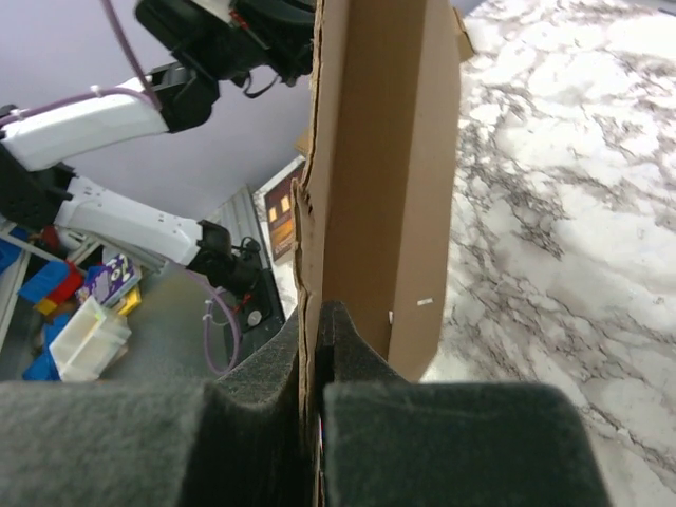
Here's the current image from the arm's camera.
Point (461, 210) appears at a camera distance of 23.5 in.
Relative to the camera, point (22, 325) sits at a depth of 89.1 in.
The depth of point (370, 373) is 3.2 in.
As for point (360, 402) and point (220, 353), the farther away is point (220, 353).
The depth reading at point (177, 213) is 38.5 in.
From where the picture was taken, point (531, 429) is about 1.2 in away.
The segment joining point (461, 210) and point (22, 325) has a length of 101.7 in.
